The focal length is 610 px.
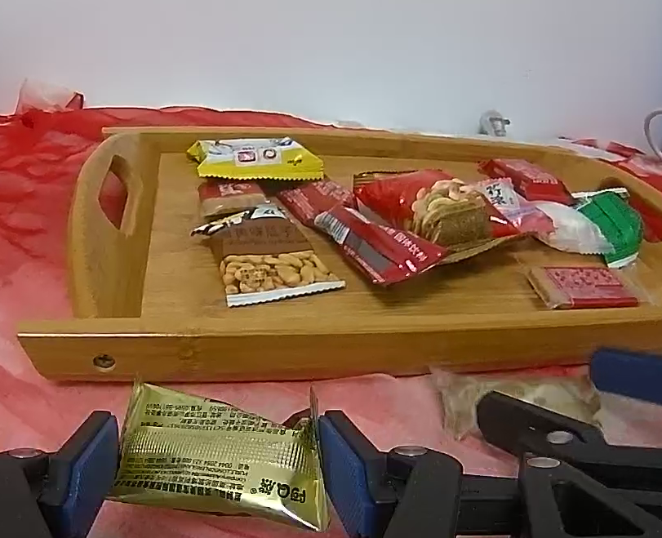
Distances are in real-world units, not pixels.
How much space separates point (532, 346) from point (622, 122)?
2.140 feet

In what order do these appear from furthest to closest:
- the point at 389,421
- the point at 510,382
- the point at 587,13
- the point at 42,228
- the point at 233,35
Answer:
the point at 587,13, the point at 233,35, the point at 42,228, the point at 510,382, the point at 389,421

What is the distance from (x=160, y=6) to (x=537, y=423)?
565 mm

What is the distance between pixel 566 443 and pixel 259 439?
8.7 centimetres

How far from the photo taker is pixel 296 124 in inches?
22.00

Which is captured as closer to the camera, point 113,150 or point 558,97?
point 113,150

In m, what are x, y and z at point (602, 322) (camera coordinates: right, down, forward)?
(0.119, 0.022, 0.246)

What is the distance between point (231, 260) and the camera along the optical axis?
26.7cm

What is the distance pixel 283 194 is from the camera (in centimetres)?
35.6

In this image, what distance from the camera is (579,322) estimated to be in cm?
24.3

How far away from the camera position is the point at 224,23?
60.4 cm

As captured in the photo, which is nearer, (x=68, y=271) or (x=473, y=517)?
(x=473, y=517)

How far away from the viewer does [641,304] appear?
0.289 meters

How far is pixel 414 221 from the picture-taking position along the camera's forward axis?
0.301 m

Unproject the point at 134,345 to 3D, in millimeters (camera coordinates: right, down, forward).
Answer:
(-68, 27, 205)

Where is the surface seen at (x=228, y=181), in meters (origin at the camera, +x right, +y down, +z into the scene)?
(-0.059, -0.051, 0.348)

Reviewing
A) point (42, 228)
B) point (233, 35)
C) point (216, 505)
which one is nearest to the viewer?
point (216, 505)

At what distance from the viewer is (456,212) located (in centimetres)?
29.1

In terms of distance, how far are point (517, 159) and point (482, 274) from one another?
168 millimetres

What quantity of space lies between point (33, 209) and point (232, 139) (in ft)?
0.494

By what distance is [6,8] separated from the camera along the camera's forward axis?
0.535 m

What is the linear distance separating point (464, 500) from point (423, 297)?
0.609ft

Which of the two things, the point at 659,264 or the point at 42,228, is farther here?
the point at 659,264
